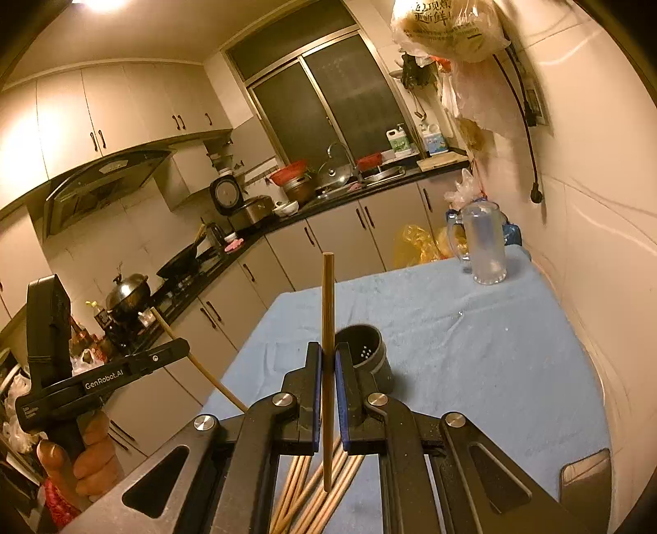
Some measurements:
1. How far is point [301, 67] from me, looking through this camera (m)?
It's about 1.507 m away.
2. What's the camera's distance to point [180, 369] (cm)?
Its depth is about 97.6 cm.
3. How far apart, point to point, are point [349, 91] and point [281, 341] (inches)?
About 77.2 in apart.
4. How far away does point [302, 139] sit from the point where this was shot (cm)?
Around 188.3 cm.
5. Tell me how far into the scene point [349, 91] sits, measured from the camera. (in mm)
The depth is 1572 mm.
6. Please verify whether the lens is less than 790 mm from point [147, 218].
no
